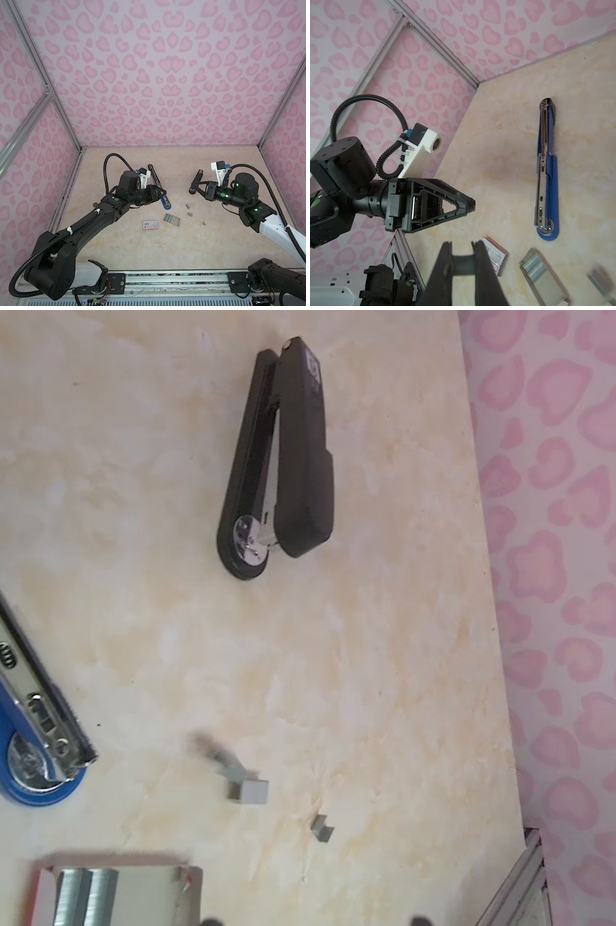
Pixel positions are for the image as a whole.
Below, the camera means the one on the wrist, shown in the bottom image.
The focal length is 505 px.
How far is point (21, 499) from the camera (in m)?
0.215
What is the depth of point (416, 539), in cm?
50.6
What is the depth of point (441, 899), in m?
0.479
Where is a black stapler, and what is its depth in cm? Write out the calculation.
Pixel: (285, 459)
Edges: (266, 568), (314, 355)
Size in the image = √((314 − 266)² + (568 − 355)²) = 218 px
Physical size ≈ 13.3 cm
Distance from the camera = focal length × physical size / size in the image = 505 × 13.3 / 218 = 30.8 cm
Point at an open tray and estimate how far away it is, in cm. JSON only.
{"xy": [110, 915], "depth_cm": 22.6}
